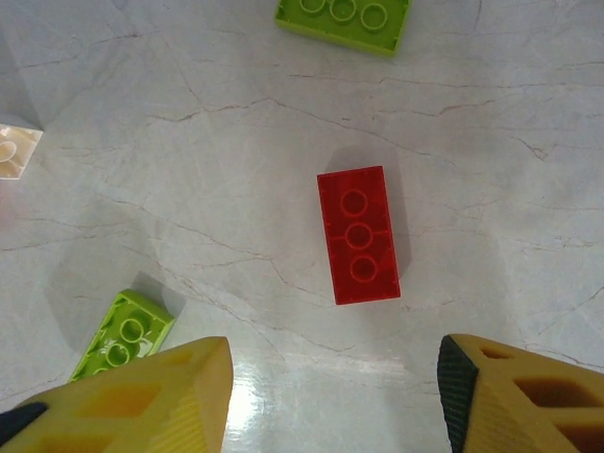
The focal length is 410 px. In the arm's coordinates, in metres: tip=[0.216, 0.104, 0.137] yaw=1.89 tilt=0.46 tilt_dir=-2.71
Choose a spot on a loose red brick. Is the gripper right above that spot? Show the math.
Loose red brick: at (357, 235)
Going straight down, the gripper lands at: (345, 276)
Gap right in the image ≈ 0.006 m
Gap up in the image ≈ 0.020 m
Image right, in the arm's axes = (cos(yaw), sin(yaw)) = (cos(1.89), sin(1.89)) = (-0.314, 0.949)
Image up, in the arm's axes = (-sin(yaw), cos(yaw)) = (-0.949, -0.314)
Move = gap right · image right + gap up · image up = 0.006 · (-0.314, 0.949) + 0.020 · (-0.949, -0.314) = (-0.021, -0.001) m
Target = tip + move = (0.216, 0.104) + (-0.021, -0.001) = (0.195, 0.103) m
Length of the move = √((-0.021)² + (-0.001)²) = 0.021 m
Lined up (within 0.02 m)? 0.021 ≥ 0.02, so no
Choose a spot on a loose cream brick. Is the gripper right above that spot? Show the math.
Loose cream brick: at (16, 151)
Going straight down, the gripper lands at: (345, 276)
Gap right in the image ≈ -0.179 m
Gap up in the image ≈ 0.066 m
Image right, in the arm's axes = (cos(yaw), sin(yaw)) = (cos(1.89), sin(1.89)) = (-0.314, 0.949)
Image up, in the arm's axes = (-sin(yaw), cos(yaw)) = (-0.949, -0.314)
Move = gap right · image right + gap up · image up = -0.179 · (-0.314, 0.949) + 0.066 · (-0.949, -0.314) = (-0.006, -0.191) m
Target = tip + move = (0.216, 0.104) + (-0.006, -0.191) = (0.210, -0.087) m
Length of the move = √((-0.006)² + (-0.191)²) = 0.191 m
Lined up (within 0.02 m)? 0.191 ≥ 0.02, so no
